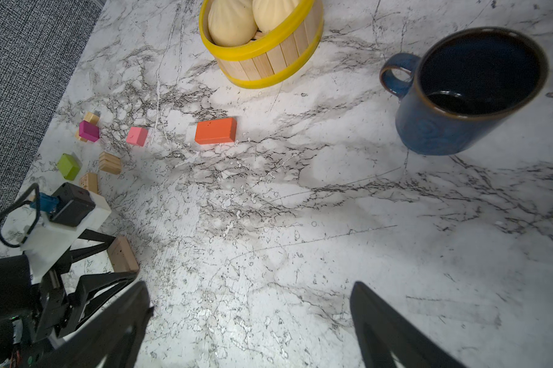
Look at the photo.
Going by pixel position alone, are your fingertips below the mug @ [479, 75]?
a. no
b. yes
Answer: b
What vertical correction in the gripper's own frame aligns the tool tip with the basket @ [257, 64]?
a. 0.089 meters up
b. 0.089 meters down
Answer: a
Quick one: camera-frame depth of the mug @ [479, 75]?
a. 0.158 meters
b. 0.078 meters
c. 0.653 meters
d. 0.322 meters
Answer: a
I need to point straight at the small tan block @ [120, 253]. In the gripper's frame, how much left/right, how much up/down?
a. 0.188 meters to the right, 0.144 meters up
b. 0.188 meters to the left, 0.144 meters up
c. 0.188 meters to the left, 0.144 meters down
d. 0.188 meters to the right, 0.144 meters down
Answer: c
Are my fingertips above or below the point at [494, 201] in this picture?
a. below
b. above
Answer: a
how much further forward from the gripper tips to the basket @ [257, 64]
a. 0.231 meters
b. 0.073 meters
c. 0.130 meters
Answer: a
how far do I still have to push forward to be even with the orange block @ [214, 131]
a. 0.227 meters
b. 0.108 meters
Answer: a
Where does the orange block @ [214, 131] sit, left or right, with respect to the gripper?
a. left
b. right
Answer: a
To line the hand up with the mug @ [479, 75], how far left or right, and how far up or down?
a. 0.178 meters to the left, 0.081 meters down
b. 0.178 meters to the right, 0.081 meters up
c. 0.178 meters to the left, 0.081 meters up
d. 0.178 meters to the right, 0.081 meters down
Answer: b
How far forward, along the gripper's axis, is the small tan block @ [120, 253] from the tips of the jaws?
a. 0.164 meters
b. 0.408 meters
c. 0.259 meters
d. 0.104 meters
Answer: a
